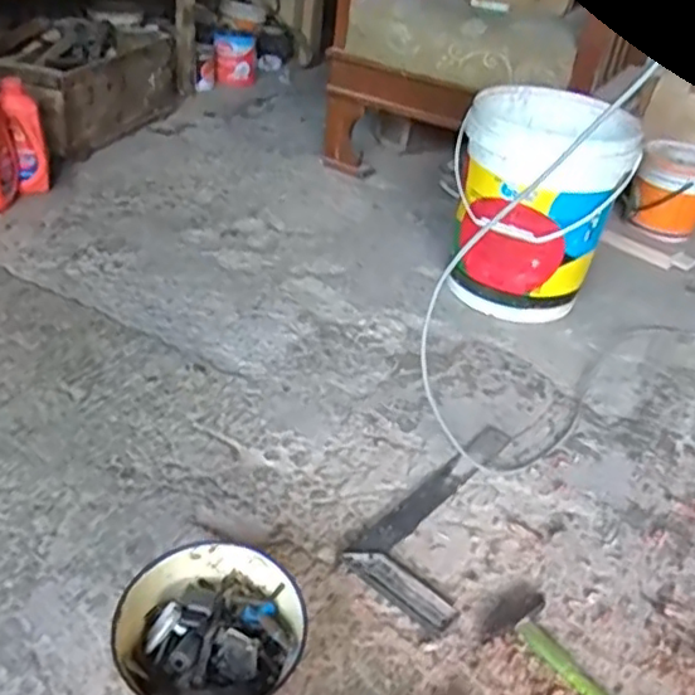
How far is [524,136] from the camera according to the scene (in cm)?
125.9

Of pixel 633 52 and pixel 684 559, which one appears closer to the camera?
pixel 684 559

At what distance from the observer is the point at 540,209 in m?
1.277

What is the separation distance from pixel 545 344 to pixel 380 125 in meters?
0.958

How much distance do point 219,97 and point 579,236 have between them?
4.782ft

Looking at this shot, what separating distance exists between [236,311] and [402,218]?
1.911ft

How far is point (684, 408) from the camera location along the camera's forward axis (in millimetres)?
1225

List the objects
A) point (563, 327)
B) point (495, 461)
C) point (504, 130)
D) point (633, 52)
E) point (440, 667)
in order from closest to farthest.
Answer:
point (440, 667)
point (495, 461)
point (504, 130)
point (563, 327)
point (633, 52)

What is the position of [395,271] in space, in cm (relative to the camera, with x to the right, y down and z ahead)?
(10.1, -15.8, 150.7)

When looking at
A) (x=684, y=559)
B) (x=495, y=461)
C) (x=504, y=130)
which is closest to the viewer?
(x=684, y=559)

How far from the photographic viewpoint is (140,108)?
2002mm

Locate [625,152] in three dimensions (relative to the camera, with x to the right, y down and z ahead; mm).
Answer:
(472, -331, 1235)

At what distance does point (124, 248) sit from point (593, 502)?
1.017m

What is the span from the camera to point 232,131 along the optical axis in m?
2.121

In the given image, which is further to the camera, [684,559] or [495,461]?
[495,461]

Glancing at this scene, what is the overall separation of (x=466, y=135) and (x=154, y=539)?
90.7 centimetres

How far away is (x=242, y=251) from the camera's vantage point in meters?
1.535

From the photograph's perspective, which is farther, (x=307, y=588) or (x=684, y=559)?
(x=684, y=559)

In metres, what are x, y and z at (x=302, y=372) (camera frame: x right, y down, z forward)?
(-0.074, 0.041, 1.199)

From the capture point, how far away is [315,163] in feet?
6.517

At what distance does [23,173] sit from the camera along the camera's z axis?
5.225ft

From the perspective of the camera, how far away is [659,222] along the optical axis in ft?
5.693

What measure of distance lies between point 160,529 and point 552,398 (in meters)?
0.665
